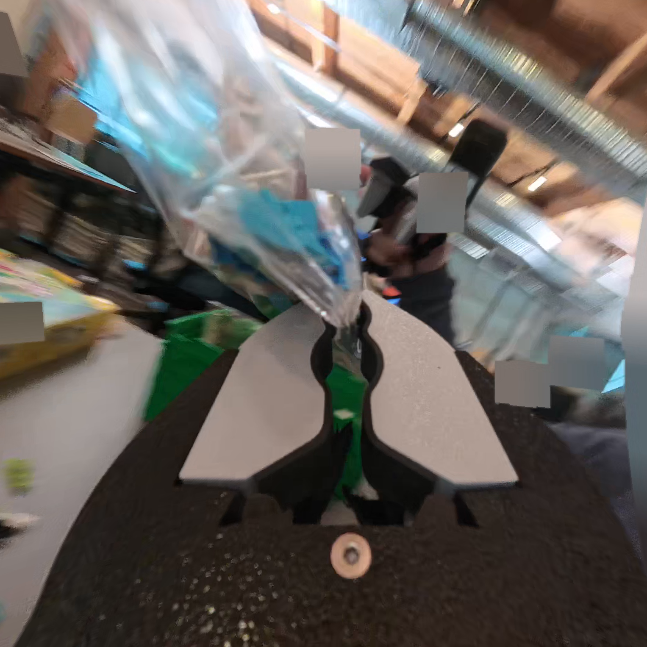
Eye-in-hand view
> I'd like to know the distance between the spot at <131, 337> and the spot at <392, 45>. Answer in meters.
About 2.764 m.
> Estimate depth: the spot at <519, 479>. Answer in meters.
About 0.062 m.
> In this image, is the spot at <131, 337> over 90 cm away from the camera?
No.
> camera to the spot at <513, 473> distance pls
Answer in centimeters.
About 6.3 cm.
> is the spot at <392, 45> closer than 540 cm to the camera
Yes.
